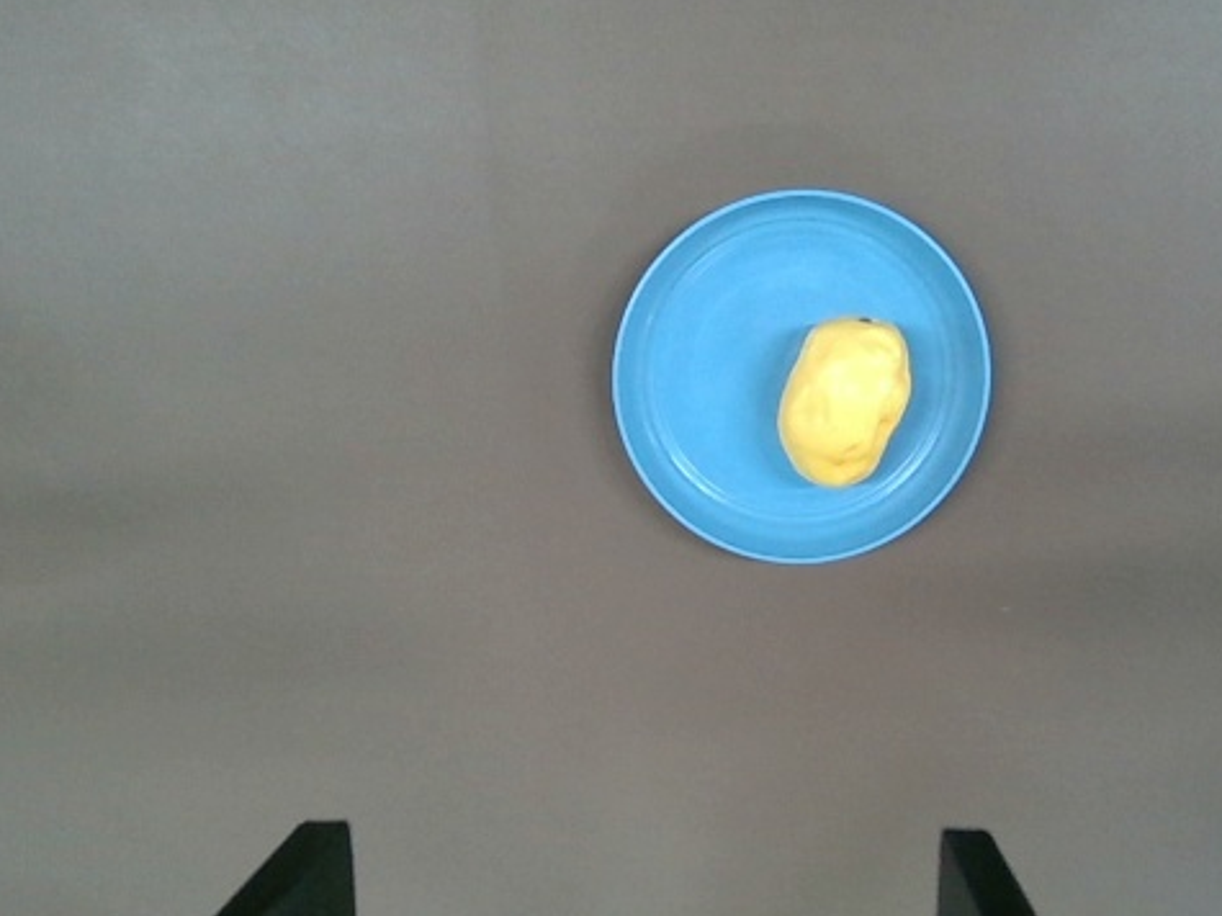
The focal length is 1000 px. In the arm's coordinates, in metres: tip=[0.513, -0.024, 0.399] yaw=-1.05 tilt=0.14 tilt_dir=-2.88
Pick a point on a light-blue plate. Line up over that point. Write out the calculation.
Light-blue plate: pixel (724, 310)
Spot straight below the gripper: (719, 419)
Offset right in the picture ≈ 0.003 m
Offset up in the picture ≈ 0.059 m
Picture right, in the arm's axes = (cos(yaw), sin(yaw)) = (cos(-1.05), sin(-1.05)) = (0.498, -0.867)
Picture up, in the arm's axes = (-sin(yaw), cos(yaw)) = (0.867, 0.498)
Move = offset right × picture right + offset up × picture up = 0.003 × (0.498, -0.867) + 0.059 × (0.867, 0.498) = (0.053, 0.027) m
Goal = tip + move = (0.513, -0.024) + (0.053, 0.027) = (0.566, 0.003) m
Length of the move = √(0.053² + 0.027²) = 0.059 m
Lined up before the move (within 0.02 m)? 0.059 ≥ 0.02, so no
